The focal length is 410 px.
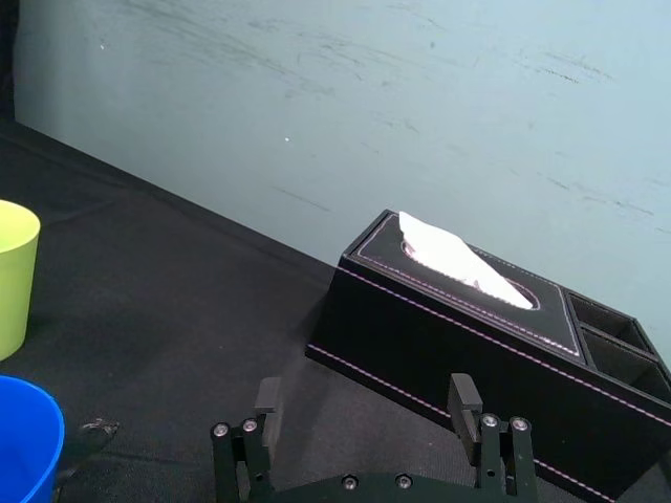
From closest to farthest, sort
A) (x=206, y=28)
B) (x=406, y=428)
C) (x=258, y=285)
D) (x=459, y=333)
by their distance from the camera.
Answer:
(x=459, y=333) < (x=406, y=428) < (x=258, y=285) < (x=206, y=28)

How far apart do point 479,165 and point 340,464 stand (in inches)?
19.34

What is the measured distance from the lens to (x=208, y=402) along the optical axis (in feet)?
0.856

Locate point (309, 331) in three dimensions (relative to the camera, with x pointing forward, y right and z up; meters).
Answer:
(0.352, -0.025, -0.063)

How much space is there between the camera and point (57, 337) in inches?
10.52

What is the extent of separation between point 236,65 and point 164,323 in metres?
0.530

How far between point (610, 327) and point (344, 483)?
326 mm

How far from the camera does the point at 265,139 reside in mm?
712

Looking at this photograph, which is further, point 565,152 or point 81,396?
point 565,152

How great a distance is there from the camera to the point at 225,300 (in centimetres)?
35.3

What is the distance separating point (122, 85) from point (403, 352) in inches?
30.34

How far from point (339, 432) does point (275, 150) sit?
21.44 inches

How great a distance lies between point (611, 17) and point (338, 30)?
0.356m

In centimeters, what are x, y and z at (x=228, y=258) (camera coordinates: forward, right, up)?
(40.8, -11.0, 0.0)

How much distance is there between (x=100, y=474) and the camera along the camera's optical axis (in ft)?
0.676

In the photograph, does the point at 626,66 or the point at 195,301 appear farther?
the point at 626,66

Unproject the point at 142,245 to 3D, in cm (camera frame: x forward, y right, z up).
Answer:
(38.3, -18.4, 1.2)

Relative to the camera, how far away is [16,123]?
0.521 metres

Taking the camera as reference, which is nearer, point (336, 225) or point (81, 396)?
point (81, 396)

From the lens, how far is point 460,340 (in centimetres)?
27.4

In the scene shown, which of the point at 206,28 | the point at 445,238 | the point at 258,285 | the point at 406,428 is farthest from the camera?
the point at 206,28

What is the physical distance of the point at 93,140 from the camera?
0.842 m

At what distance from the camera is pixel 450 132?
60.9 cm
